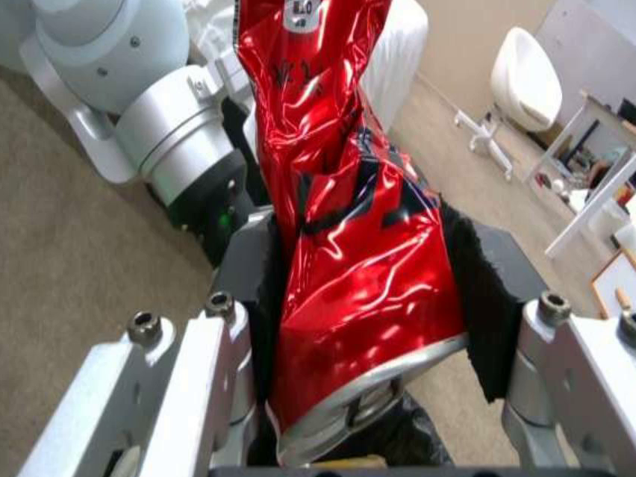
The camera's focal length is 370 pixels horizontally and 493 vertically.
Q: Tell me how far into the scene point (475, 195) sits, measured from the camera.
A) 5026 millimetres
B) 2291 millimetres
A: B
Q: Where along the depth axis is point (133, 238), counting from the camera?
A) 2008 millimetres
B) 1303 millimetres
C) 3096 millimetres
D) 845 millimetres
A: D
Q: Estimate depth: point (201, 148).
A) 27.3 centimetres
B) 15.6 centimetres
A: A
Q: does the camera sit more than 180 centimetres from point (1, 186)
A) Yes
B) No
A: B
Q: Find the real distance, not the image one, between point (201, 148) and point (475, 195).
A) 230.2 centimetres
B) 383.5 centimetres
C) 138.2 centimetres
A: A
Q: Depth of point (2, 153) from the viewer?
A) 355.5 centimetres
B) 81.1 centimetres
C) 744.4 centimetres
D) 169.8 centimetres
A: B
